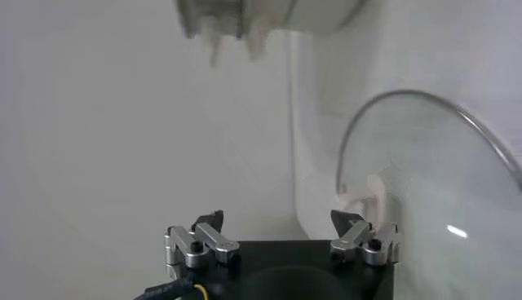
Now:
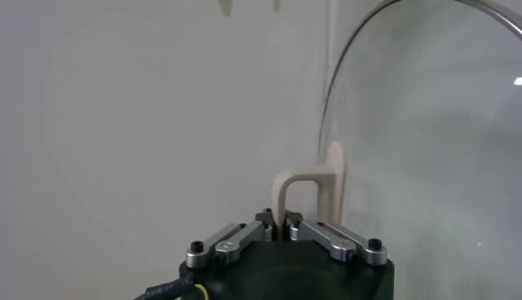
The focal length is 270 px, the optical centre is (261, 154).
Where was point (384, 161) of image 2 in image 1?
[345, 174]
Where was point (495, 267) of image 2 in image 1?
[422, 248]
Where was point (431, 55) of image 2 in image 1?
[372, 99]
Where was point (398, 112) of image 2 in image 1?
[352, 138]
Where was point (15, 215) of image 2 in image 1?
out of view
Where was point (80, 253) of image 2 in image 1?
[63, 283]
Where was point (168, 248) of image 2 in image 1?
[155, 266]
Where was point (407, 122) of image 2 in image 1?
[360, 146]
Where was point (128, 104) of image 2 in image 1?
[107, 134]
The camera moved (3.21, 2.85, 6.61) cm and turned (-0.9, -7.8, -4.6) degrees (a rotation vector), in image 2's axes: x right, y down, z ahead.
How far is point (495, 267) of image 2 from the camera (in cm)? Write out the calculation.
Same point in image 1: (422, 248)
Lens distortion: small
Corrected for the turn = (422, 248) rotated by (0.9, 7.8, 4.6) degrees = (466, 267)
Parallax in x = 466 - 495 = -29 px
Pixels from centre = 466 - 261 = 205 px
Depth = (focal length * move right - pixels from centre * move ahead) / parallax = (270 * 3.21 - 205 * 6.61) / (-29) = (866.7 - 1355.05) / (-29) = -488.35 / (-29) = 16.8 cm
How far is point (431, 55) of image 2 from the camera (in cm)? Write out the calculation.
Same point in image 1: (372, 99)
Lens distortion: small
Corrected for the turn = (372, 99) rotated by (0.9, 7.8, 4.6) degrees = (423, 102)
Parallax in y = 102 - 55 = 47 px
Pixels from centre = 102 - 154 = -52 px
Depth = (focal length * move down - pixels from centre * move ahead) / parallax = (270 * 2.85 - (-52) * 6.61) / 47 = (769.5 - (-343.72)) / 47 = 1113.22 / 47 = 23.7 cm
